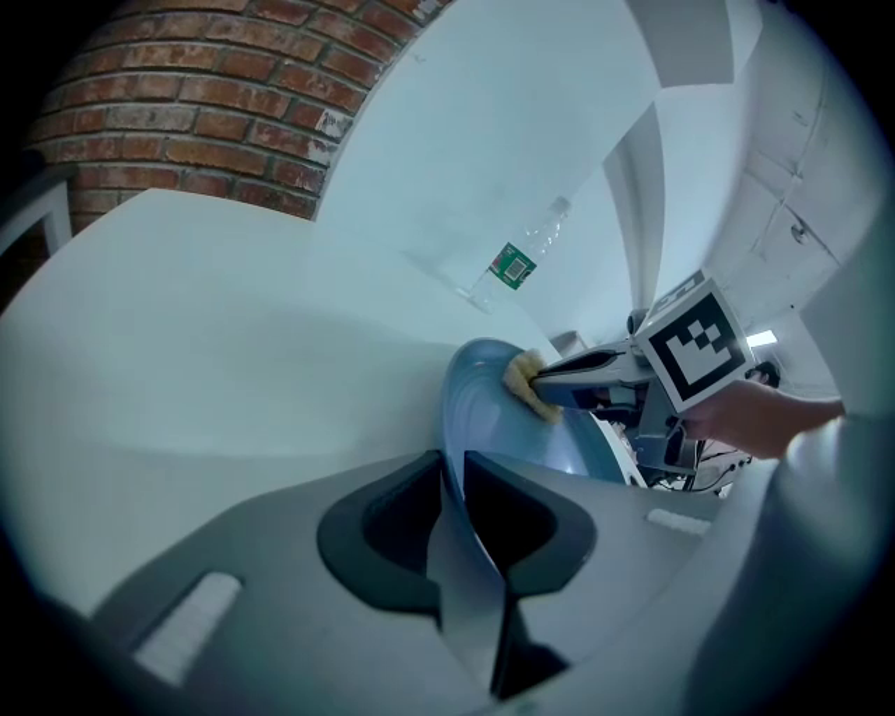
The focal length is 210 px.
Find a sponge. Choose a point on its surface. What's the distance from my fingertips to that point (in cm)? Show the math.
Where the fingertips would meet: at (463, 453), depth ~ 11.0 cm
Sponge: at (523, 379), depth ~ 22.1 cm
Ahead = object depth - fingertip depth = 22.1 - 11.0 = 11.1 cm
Right of the fingertips ~ 7.3 cm
Down from the fingertips ~ -2.8 cm
Straight-line distance = sqrt(ahead**2 + right**2 + down**2) = sqrt(11.1**2 + 7.3**2 + (-2.8)**2) = 13.6 cm
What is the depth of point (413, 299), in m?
0.251
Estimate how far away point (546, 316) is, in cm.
114.9
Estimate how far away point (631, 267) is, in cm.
110.7
